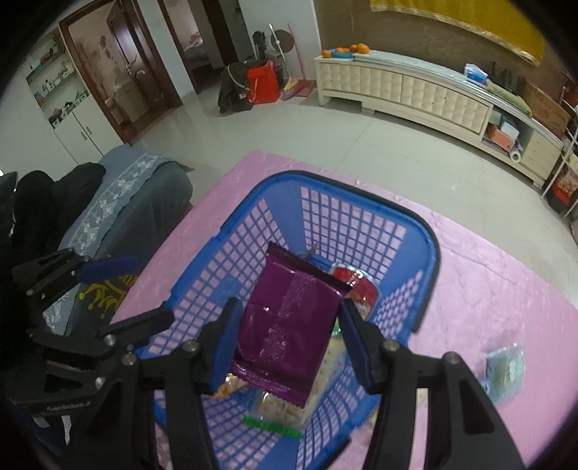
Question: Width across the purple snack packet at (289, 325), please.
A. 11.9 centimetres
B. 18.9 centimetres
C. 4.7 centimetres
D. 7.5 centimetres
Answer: C

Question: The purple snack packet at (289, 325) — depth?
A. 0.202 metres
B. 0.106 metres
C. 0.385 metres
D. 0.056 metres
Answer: B

